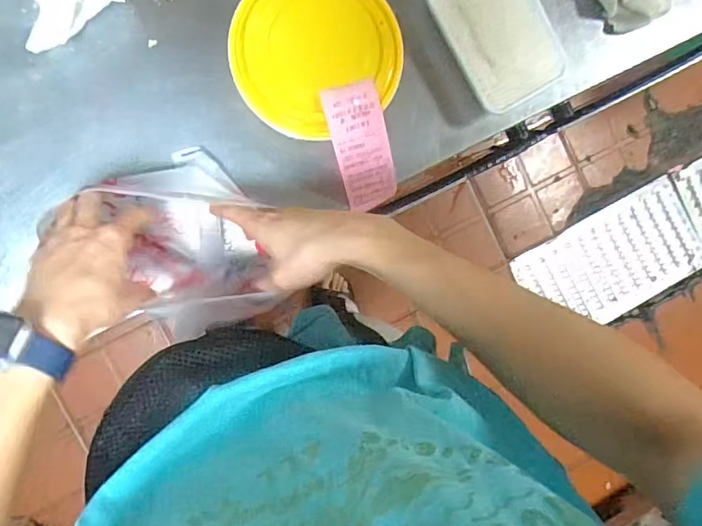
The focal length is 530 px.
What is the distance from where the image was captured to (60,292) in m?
0.364

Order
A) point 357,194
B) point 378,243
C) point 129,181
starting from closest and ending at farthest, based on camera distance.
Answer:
point 378,243, point 129,181, point 357,194

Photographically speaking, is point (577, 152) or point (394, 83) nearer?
point (394, 83)

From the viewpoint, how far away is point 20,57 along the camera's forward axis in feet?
1.731

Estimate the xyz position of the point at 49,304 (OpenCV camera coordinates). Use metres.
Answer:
(-0.208, 0.029, 0.356)

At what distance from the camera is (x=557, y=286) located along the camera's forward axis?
148.5cm

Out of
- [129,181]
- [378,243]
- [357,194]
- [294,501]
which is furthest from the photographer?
[357,194]

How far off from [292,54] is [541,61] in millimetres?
274

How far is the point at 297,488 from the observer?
269 millimetres

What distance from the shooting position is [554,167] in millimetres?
1427

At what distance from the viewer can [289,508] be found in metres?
0.259

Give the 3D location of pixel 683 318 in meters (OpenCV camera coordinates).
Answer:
(0.925, 0.154, 1.497)

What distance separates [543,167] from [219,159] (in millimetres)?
1090

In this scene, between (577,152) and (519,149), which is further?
(577,152)

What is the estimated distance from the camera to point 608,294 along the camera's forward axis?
4.949 ft

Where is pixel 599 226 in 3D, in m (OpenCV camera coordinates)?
(0.688, -0.101, 1.483)

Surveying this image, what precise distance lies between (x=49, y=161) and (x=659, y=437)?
583 mm

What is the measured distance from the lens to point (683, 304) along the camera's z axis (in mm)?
1499

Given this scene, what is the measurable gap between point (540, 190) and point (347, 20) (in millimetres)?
1049

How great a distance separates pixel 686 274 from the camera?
1534 mm

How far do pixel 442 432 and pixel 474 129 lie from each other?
1.394 ft

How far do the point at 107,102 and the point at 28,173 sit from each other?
11.0cm

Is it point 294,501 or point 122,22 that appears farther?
point 122,22
